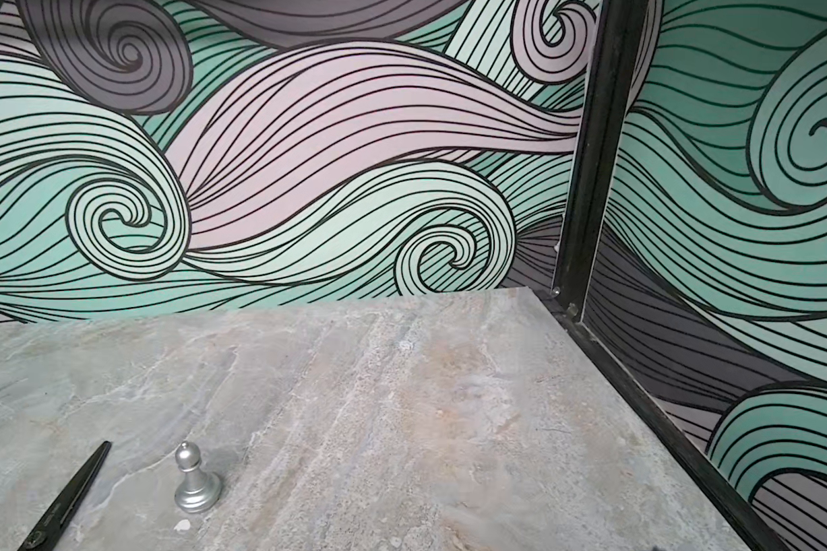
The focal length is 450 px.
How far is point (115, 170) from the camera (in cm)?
44.3
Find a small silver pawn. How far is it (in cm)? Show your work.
Position in the image: (195, 483)
Edges: (198, 445), (199, 513)
Size in pixels = √((199 - 198)² + (513 - 445)²) = 68 px
Actual size ≈ 4.0 cm
Distance from the camera = focal length · actual size / size in pixels = 450 · 4.0 / 68 = 26.5 cm
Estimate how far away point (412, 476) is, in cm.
29.7
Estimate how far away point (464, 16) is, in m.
0.423
